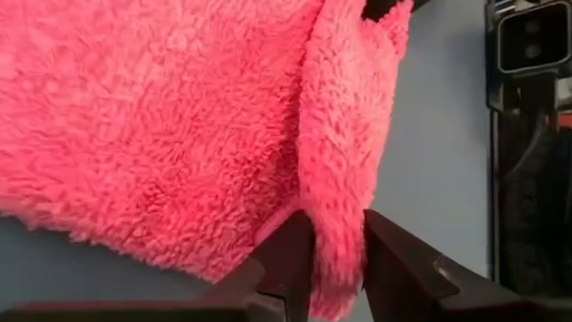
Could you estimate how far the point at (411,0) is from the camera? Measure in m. 0.169 meters, roughly.
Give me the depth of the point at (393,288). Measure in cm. Roughly 7.4 centimeters.
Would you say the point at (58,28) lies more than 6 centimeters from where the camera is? Yes.
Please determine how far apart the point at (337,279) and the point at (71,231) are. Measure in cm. 7.4 centimeters or so.
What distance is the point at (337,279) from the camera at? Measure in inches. Somewhere near 3.6 inches.
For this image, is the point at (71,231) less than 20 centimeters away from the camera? Yes.
